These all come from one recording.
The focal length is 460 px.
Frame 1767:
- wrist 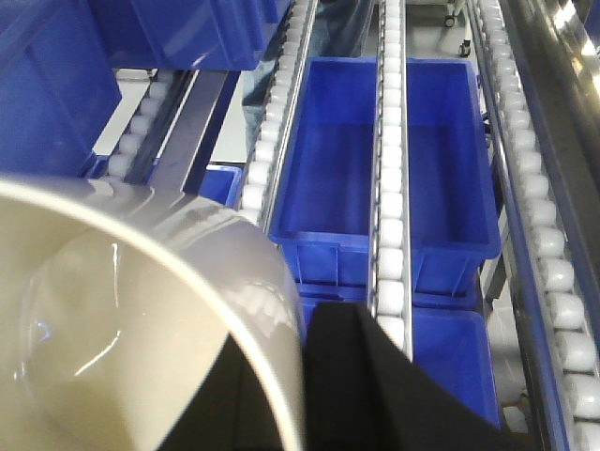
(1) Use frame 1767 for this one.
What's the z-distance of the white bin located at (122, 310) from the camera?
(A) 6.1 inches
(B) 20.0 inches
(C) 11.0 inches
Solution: (A) 6.1 inches
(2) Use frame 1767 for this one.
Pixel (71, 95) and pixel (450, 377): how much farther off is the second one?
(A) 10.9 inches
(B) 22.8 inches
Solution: (A) 10.9 inches
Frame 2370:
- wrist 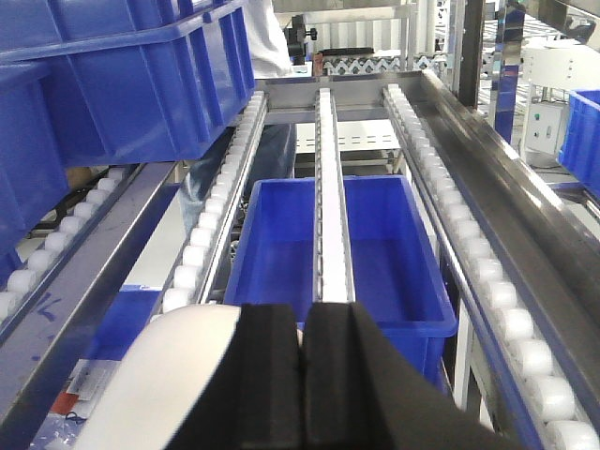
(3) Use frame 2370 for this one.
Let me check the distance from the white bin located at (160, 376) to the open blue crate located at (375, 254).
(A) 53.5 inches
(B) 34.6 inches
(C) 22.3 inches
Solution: (B) 34.6 inches
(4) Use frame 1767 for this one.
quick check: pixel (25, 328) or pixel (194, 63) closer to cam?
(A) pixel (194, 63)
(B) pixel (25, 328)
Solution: (B) pixel (25, 328)
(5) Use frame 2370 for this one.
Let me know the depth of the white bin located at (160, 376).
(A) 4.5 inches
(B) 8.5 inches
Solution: (B) 8.5 inches
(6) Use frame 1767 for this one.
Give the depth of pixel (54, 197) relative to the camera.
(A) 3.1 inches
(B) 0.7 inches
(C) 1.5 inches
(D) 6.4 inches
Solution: (A) 3.1 inches
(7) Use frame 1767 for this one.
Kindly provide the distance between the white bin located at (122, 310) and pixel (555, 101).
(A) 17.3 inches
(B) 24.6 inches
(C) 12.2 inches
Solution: (B) 24.6 inches
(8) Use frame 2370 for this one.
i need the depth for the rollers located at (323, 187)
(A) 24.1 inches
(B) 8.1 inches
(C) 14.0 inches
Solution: (A) 24.1 inches
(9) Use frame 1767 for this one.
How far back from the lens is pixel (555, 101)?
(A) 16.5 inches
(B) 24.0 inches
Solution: (B) 24.0 inches
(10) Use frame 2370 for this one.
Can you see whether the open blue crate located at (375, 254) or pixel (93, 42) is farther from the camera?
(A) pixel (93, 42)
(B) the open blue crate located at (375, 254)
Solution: (B) the open blue crate located at (375, 254)
